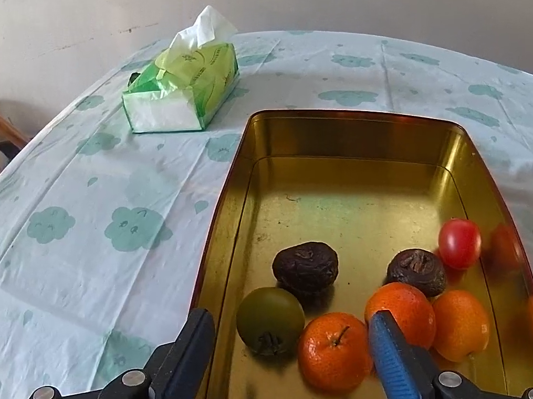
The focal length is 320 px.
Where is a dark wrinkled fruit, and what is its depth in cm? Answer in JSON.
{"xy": [307, 267], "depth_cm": 17.4}
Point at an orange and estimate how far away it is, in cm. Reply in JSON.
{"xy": [462, 319], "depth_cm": 14.7}
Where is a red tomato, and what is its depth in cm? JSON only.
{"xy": [459, 238], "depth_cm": 18.7}
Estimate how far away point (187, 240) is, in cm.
22.6
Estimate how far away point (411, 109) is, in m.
0.331
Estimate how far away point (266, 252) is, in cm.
21.5
